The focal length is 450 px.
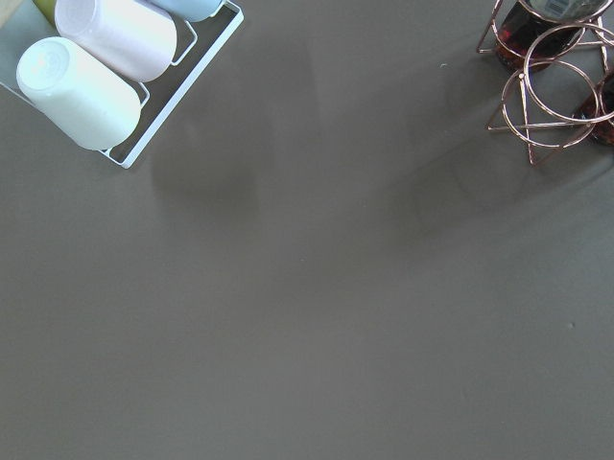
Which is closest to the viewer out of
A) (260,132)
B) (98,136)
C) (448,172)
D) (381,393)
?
(98,136)

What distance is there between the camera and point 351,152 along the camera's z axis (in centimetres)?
48.3

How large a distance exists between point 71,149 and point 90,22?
0.275m

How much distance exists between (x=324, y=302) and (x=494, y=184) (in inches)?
8.38

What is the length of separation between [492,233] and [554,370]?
0.465ft

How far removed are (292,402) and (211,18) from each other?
17.48 inches

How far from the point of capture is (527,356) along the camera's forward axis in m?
0.427

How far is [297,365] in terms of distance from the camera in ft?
1.478

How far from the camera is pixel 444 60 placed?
488 millimetres

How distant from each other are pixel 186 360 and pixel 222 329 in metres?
0.049

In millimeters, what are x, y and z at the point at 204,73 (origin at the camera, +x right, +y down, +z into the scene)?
(-119, -186, 519)

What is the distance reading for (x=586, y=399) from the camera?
16.32 inches

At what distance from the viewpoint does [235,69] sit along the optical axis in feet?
1.692

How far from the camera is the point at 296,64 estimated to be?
508 mm

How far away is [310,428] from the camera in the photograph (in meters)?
0.438

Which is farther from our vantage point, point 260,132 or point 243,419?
point 260,132

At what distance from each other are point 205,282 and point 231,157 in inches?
5.53

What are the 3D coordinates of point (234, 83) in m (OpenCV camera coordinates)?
(-0.084, -0.171, 0.513)

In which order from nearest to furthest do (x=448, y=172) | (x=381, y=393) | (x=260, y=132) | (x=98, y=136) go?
1. (x=98, y=136)
2. (x=381, y=393)
3. (x=448, y=172)
4. (x=260, y=132)

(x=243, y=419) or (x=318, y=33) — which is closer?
(x=243, y=419)

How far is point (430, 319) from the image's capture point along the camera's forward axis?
443 millimetres

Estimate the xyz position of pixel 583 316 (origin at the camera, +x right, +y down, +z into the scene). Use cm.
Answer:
(26.6, 8.1, 42.8)

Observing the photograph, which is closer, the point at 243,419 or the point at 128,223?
the point at 243,419
